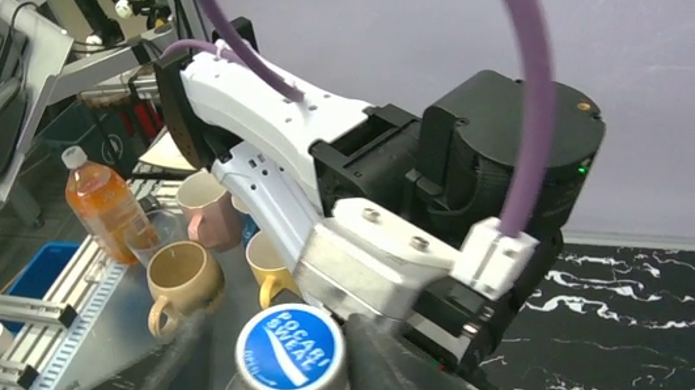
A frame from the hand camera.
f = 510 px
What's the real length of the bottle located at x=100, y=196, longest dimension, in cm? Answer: 17.5 centimetres, roughly.
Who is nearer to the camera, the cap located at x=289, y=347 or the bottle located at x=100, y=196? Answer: The closer one is the cap.
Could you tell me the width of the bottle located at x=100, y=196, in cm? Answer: 8.5 centimetres, roughly.
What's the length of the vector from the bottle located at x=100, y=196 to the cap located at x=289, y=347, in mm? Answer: Roughly 682 millimetres.
